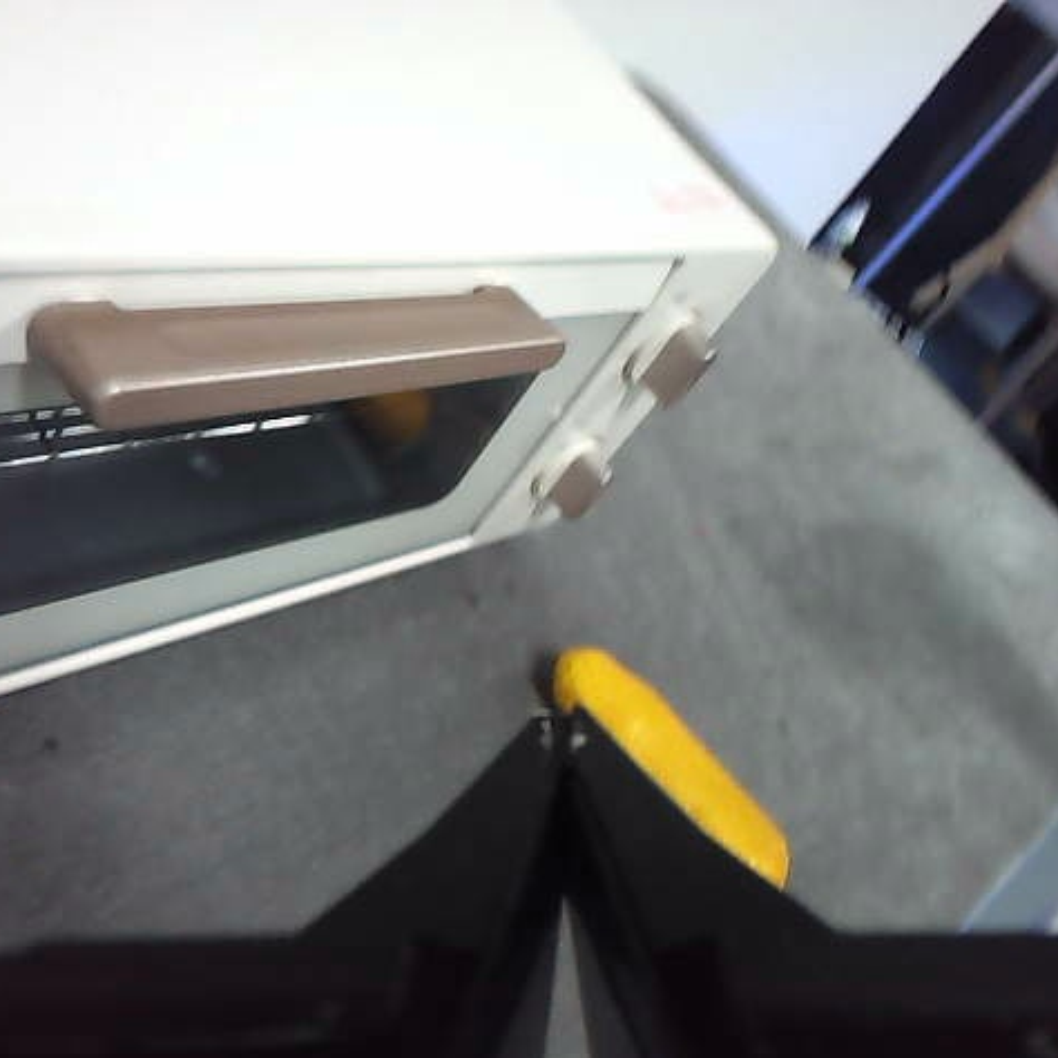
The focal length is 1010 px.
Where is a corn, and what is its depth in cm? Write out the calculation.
Location: (668, 762)
Edges: (558, 655), (789, 856)
Size in pixels = sqrt((789 - 558)^2 + (856 - 655)^2) = 306 px
Real size: about 13.2 cm
Distance = focal length * real size / size in pixels = 1010 * 13.2 / 306 = 43.6 cm
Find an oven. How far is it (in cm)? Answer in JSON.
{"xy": [235, 135], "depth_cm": 25.0}
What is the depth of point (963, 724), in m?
0.624
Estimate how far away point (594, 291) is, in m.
0.329
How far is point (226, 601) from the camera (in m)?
0.363
